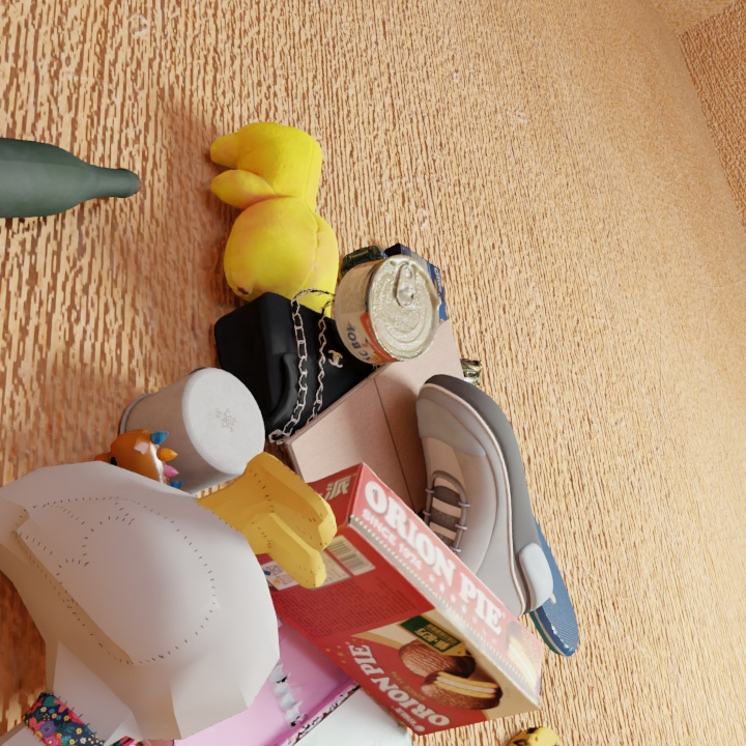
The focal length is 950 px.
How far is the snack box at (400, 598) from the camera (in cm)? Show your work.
Opposite edges: (309, 483), (535, 709)
Physical span ≈ 23.4 cm
Span in the image = √((535 - 309)² + (709 - 483)²) = 320 px
Distance = focal length · physical span / span in the image = 950 · 23.4 / 320 = 69.5 cm
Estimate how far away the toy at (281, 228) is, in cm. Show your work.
Opposite edges: (278, 123), (307, 308)
Physical span ≈ 17.1 cm
Span in the image = √((307 - 278)² + (308 - 123)²) = 187 px
Distance = focal length · physical span / span in the image = 950 · 17.1 / 187 = 86.9 cm
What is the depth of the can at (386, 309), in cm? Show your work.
Opposite edges: (386, 257), (385, 363)
Physical span ≈ 8.7 cm
Span in the image = √((386 - 385)² + (363 - 257)²) = 106 px
Distance = focal length · physical span / span in the image = 950 · 8.7 / 106 = 78.0 cm
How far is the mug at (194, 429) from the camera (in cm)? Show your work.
Opposite edges: (151, 392), (241, 474)
Physical span ≈ 8.9 cm
Span in the image = √((241 - 151)² + (474 - 392)²) = 122 px
Distance = focal length · physical span / span in the image = 950 · 8.9 / 122 = 69.3 cm
